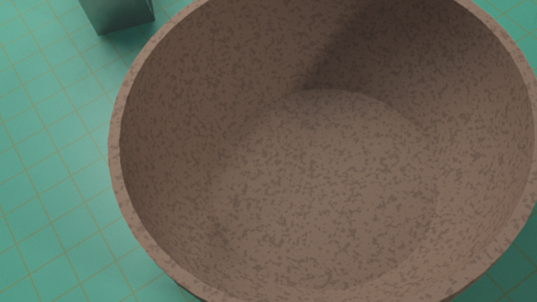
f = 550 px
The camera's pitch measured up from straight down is 31°.
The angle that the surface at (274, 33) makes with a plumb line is 21°.
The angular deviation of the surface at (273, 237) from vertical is 90°.
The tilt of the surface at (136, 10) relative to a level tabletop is 90°.
